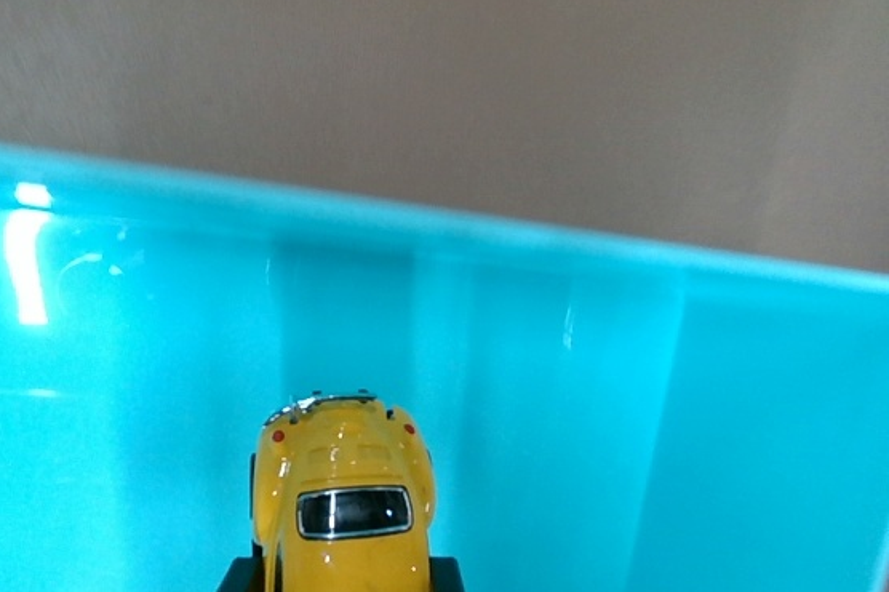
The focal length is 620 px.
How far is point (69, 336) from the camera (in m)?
0.20
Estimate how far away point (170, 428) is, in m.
0.21
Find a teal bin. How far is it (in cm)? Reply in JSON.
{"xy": [653, 421], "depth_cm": 28.0}
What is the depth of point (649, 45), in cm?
24.6
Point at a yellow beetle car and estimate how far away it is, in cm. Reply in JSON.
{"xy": [342, 482], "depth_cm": 13.6}
